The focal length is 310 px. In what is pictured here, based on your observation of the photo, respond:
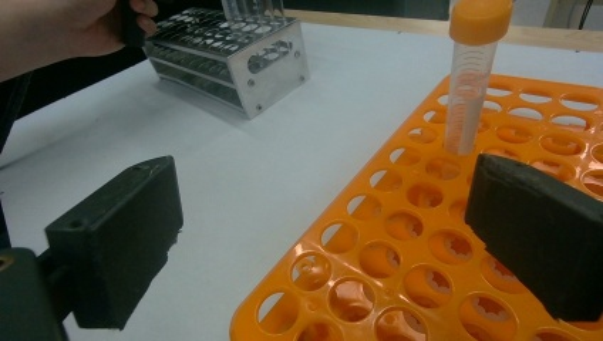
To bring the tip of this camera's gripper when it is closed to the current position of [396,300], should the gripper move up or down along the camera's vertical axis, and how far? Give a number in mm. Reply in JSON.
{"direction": "down", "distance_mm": 46}

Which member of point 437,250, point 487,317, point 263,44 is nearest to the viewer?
point 487,317

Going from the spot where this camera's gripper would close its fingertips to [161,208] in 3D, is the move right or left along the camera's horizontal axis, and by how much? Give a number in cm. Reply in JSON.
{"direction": "left", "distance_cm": 4.5}

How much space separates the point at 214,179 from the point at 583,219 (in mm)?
260

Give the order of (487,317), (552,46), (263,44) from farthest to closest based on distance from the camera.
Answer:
(552,46), (263,44), (487,317)

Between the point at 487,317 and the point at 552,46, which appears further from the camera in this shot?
the point at 552,46

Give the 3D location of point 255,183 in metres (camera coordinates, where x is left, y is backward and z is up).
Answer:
(0.039, -0.267, -0.012)

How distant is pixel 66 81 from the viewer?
551 millimetres

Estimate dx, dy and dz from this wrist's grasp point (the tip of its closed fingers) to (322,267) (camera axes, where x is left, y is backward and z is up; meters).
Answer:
(-0.001, -0.032, -0.039)

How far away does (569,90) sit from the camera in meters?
0.196

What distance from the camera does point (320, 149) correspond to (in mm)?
282

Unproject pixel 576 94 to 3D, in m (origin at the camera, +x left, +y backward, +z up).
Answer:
(-0.174, -0.194, 0.048)

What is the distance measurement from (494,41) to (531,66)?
0.823 ft

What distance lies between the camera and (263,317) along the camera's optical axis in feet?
0.459

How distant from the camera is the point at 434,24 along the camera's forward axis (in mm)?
480

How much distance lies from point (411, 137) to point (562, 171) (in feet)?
0.256

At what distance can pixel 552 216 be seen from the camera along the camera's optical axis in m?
0.066

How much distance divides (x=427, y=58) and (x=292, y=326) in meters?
0.343

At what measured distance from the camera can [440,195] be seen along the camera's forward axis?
0.159 metres

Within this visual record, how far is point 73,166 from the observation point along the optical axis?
0.352 meters

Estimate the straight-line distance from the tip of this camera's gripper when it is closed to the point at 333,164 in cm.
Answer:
15.4

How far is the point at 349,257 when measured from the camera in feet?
0.466

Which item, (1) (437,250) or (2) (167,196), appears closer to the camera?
(2) (167,196)

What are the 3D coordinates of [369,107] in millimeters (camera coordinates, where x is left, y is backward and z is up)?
(-69, -316, 64)

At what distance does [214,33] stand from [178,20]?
13.1 cm

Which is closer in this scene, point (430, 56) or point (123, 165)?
point (123, 165)

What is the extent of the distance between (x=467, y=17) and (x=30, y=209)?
39.9 cm
